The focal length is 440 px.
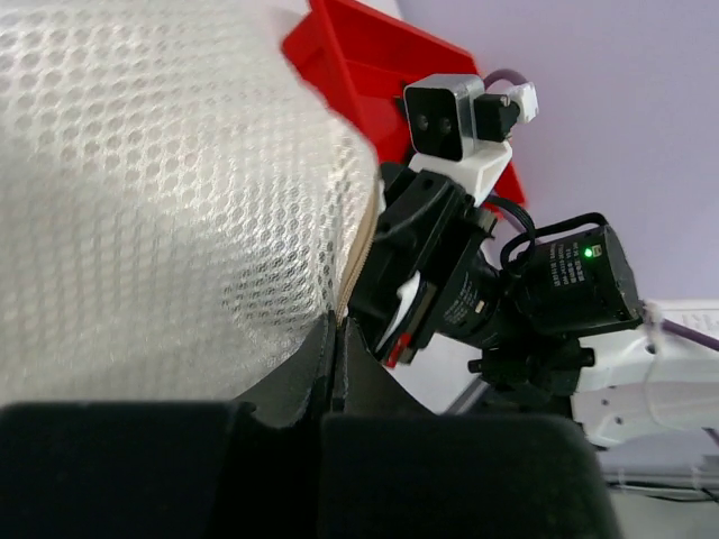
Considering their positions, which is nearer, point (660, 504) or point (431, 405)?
point (431, 405)

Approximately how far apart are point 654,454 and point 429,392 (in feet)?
1.634

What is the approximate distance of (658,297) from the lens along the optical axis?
0.700 meters

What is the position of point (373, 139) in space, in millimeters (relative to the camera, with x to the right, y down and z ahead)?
(21, -177, 587)

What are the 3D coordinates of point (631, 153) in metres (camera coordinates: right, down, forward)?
(0.426, -0.185, 0.676)

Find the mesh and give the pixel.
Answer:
(157,190)

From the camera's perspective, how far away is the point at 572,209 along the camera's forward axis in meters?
0.742

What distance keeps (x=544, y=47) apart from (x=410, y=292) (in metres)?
0.679

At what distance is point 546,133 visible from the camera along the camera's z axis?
0.737m

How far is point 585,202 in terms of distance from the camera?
0.728m

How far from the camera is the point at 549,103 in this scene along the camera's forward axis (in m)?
0.724

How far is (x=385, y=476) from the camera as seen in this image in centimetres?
3.1

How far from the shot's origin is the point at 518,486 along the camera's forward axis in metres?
0.030

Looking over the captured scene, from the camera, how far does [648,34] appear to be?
633 millimetres

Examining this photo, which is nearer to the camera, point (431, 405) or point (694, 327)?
point (694, 327)

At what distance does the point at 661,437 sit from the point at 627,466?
81 mm

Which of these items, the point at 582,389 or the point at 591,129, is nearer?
the point at 582,389

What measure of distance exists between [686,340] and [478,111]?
0.216 m
